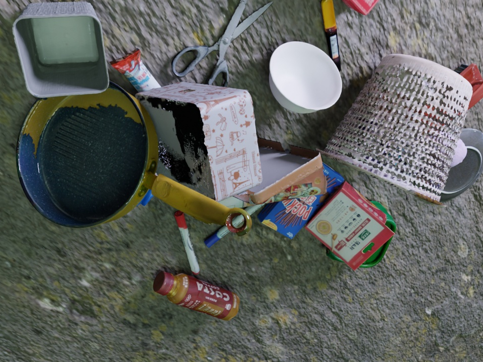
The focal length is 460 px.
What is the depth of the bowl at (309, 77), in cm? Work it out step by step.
Edges: (269, 78), (341, 78)
Physical size ≈ 11.1 cm
Apparent size = 341 - 269 = 72 px
Distance = focal length * physical size / apparent size = 460 * 11.1 / 72 = 70.9 cm
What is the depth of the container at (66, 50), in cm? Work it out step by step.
Edges: (16, 49), (104, 49)
Physical size ≈ 10.6 cm
Apparent size = 104 - 16 = 88 px
Distance = focal length * physical size / apparent size = 460 * 10.6 / 88 = 55.4 cm
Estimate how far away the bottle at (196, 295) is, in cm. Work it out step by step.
Edges: (154, 279), (238, 310)
Physical size ≈ 17.1 cm
Apparent size = sqrt((238 - 154)^2 + (310 - 279)^2) = 90 px
Distance = focal length * physical size / apparent size = 460 * 17.1 / 90 = 87.4 cm
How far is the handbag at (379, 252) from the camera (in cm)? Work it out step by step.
Edges: (382, 204), (332, 259)
Physical size ≈ 15.2 cm
Apparent size = sqrt((382 - 332)^2 + (259 - 204)^2) = 74 px
Distance = focal length * physical size / apparent size = 460 * 15.2 / 74 = 94.5 cm
